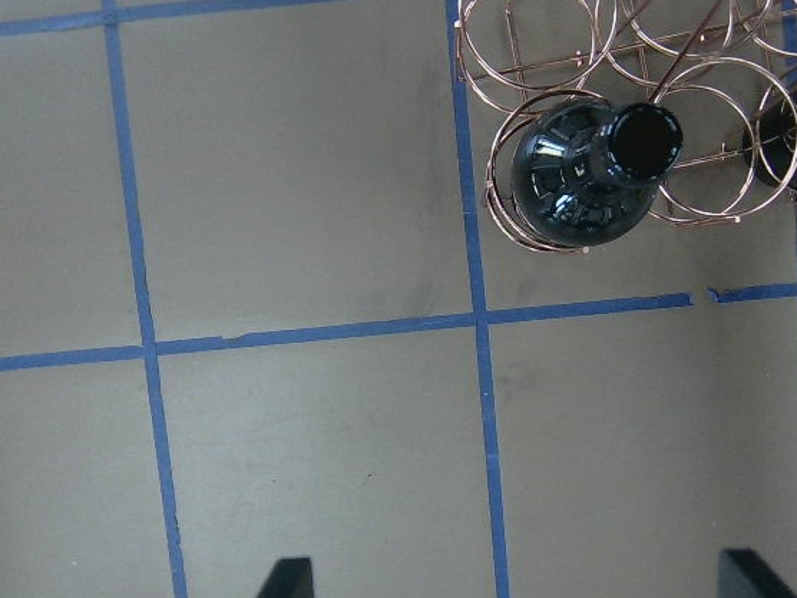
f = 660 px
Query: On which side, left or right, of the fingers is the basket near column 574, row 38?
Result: right
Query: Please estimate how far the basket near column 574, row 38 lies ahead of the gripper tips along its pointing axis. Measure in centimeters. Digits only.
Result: 33.3
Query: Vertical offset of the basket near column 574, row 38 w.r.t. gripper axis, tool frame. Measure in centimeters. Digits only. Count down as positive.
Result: -23.2
